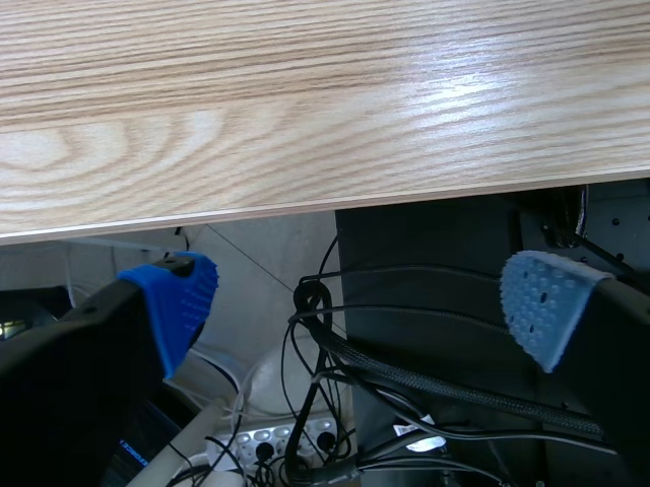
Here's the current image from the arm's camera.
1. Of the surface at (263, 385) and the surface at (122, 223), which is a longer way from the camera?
surface at (263, 385)
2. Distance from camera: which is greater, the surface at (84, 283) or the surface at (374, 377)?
surface at (84, 283)
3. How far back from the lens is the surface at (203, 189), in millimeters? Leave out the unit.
130
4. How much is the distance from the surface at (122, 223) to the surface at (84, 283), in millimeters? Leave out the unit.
894
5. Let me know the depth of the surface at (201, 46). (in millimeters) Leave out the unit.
131
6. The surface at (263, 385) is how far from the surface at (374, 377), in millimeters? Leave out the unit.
565
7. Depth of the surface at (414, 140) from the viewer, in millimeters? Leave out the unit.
128
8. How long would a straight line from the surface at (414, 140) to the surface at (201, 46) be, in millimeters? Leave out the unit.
77
